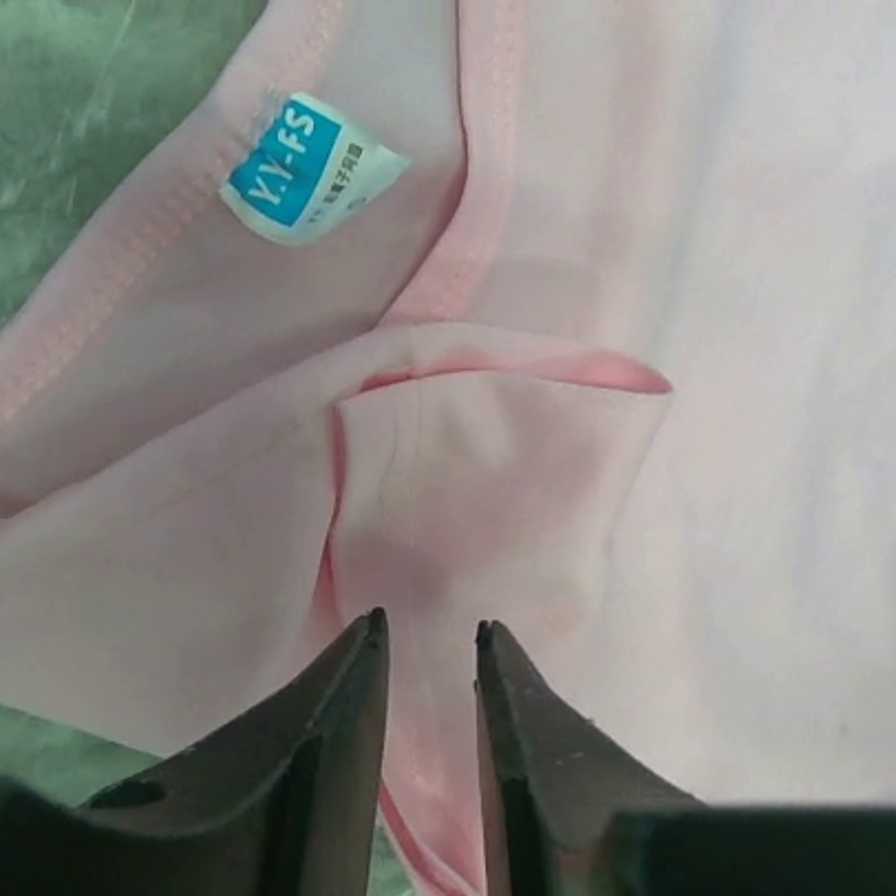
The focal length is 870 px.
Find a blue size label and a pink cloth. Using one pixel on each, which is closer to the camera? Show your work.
Blue size label: pixel (283, 171), depth ≈ 15.3 cm
Pink cloth: pixel (736, 365), depth ≈ 24.2 cm
Compare the depths: 15.3 < 24.2
Answer: blue size label
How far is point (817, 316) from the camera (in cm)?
25.2
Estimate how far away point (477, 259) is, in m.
0.191
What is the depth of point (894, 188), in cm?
25.0
